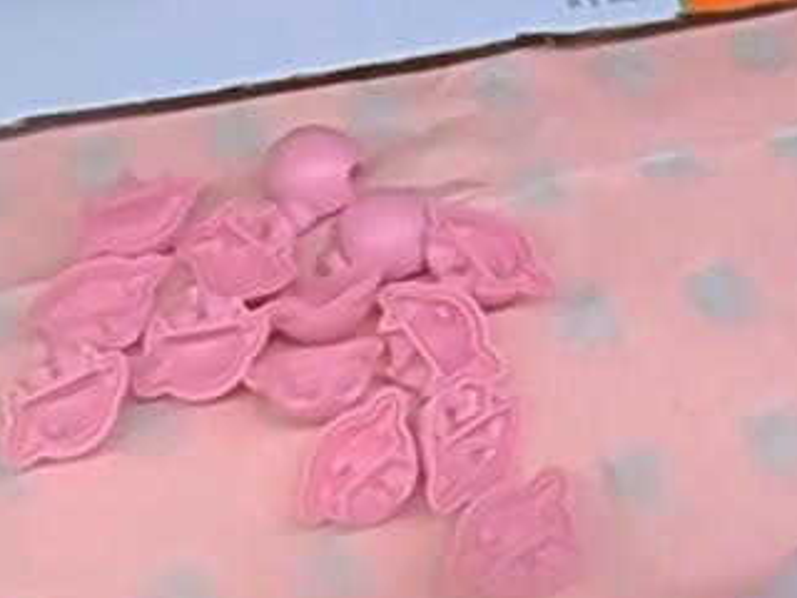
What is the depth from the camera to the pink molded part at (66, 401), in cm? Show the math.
Opposite edges: (5, 402), (125, 401)
Actual span across the view ≈ 3.0 cm
Apparent span = √((125 - 5)² + (402 - 401)²) = 120 px
Focal length ≈ 1440 px
Depth = focal length · actual span / apparent span = 1440 · 3.0 / 120 = 36.0 cm
